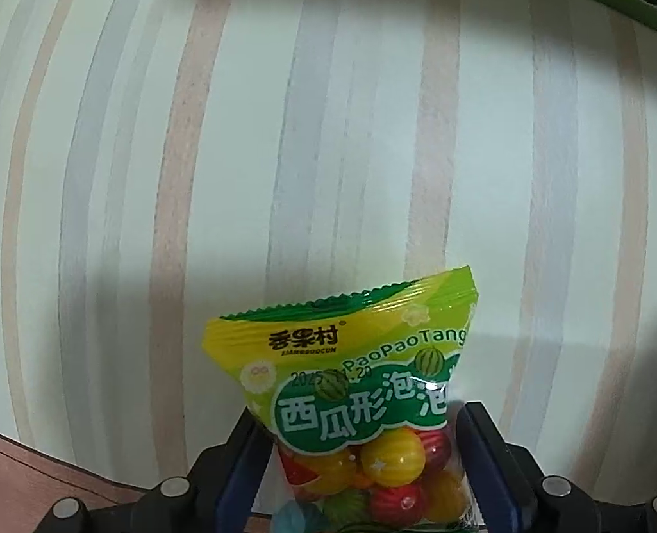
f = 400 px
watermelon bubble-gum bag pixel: x=360, y=416
